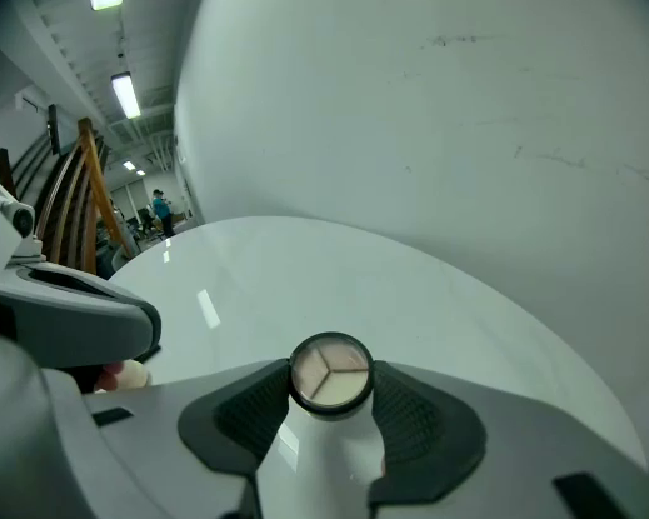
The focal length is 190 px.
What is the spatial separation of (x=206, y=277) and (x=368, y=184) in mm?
356

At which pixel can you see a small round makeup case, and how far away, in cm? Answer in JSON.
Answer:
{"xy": [332, 374], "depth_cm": 9.2}

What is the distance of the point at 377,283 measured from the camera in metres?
0.242

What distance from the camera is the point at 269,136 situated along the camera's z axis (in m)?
0.537

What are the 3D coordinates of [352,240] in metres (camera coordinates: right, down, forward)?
(0.053, -0.037, 0.365)

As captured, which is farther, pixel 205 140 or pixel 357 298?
pixel 205 140

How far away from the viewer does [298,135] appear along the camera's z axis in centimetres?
44.2

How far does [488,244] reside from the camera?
22.5 centimetres

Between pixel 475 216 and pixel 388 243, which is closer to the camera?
pixel 475 216

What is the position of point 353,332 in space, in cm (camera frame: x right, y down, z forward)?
(2.9, 7.3, 18.0)

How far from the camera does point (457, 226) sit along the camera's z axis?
0.838ft

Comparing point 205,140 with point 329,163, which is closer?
point 329,163

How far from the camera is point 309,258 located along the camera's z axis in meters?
0.327

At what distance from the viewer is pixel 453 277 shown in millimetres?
227

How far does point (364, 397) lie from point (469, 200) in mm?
285

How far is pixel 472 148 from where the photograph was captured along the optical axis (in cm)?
19.5

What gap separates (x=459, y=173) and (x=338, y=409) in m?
0.308

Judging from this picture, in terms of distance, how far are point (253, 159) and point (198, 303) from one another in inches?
24.37
